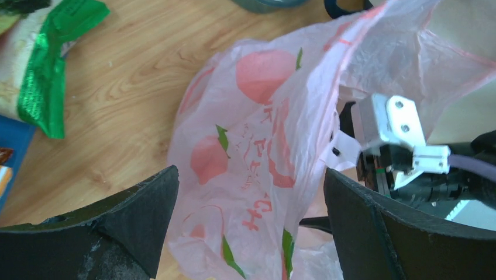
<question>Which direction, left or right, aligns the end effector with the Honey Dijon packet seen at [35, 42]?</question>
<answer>Left</answer>
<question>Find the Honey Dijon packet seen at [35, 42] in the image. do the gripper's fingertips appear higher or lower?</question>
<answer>Lower</answer>
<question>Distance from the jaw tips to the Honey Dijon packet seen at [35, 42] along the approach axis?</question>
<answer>14.1 cm</answer>
